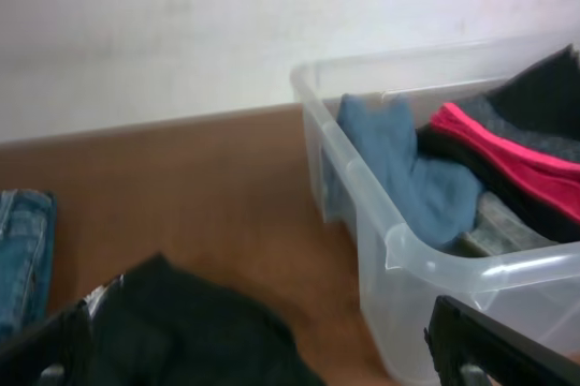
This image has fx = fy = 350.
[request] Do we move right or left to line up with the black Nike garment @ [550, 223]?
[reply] right
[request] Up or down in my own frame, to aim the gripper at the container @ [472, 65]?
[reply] up
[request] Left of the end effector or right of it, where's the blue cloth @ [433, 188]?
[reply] right
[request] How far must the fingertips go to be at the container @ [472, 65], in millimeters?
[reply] 364mm
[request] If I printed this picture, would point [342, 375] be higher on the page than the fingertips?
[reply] no
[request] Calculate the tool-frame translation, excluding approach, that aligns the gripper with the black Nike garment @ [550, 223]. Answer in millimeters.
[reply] right 224mm / down 67mm
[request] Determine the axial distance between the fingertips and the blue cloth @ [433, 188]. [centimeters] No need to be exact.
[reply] 21cm
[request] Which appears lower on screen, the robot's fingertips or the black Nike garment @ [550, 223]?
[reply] the robot's fingertips
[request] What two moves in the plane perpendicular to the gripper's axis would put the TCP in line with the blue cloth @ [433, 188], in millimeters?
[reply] right 153mm / down 61mm
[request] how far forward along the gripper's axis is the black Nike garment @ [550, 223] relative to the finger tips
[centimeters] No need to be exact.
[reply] 16cm
